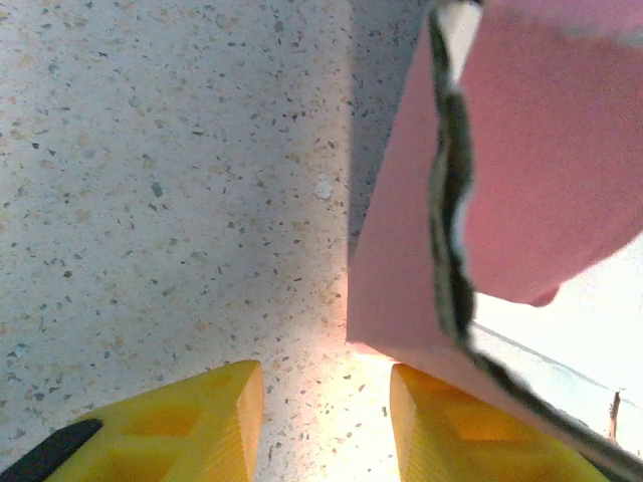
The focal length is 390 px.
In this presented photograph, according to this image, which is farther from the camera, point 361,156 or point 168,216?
point 361,156

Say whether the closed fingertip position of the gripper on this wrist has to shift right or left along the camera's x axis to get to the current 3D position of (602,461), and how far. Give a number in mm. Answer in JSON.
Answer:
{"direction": "right", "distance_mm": 39}

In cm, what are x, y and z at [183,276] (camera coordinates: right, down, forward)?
(-5.0, 1.3, 14.3)

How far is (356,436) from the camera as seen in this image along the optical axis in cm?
15.5

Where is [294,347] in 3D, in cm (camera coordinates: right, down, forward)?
(-1.0, 4.2, 15.2)

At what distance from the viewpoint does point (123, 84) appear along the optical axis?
0.470ft

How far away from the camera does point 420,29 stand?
0.604 feet

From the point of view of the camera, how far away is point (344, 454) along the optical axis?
153 millimetres

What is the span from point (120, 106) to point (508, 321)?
18.4cm

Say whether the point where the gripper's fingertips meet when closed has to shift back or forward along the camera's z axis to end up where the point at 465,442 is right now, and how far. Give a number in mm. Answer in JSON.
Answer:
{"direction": "back", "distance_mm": 34}

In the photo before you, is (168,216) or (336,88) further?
(336,88)

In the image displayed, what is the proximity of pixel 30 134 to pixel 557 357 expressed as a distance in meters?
0.239

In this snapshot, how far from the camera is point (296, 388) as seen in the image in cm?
15.1

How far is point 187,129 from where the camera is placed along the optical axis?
0.487 feet

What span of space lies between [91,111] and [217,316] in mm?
87

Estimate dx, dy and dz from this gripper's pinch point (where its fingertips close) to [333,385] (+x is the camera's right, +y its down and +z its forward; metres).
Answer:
(0.003, 0.023, 0.062)

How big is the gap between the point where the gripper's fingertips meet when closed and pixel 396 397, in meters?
0.016

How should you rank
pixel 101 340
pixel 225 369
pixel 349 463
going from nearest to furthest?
pixel 225 369, pixel 101 340, pixel 349 463

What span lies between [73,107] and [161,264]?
6.4cm

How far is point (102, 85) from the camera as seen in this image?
0.141m

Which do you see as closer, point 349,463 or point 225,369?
point 225,369

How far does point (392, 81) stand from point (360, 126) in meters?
0.028

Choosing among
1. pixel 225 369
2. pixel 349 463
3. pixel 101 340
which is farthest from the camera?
pixel 349 463

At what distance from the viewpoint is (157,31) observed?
0.149 meters

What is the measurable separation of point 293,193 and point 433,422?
11.0 centimetres

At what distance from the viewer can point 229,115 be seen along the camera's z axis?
0.154 m

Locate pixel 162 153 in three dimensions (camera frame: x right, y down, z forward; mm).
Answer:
(-59, -33, 145)
